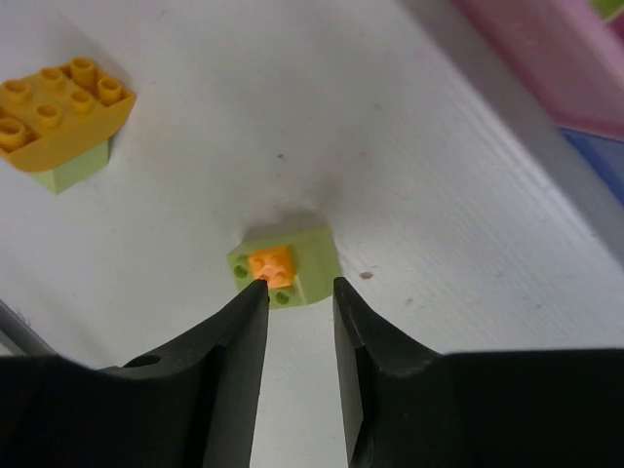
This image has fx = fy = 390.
(1) Would pushing the small orange brick near (x=271, y=265) to the right, as seen from the camera, move it toward the lime green brick near (x=57, y=179)?
Solution: No
(2) After rotating the image 180 degrees, is the small orange brick near (x=271, y=265) on the left or right of the lime green brick near (x=57, y=179)?
Solution: Left
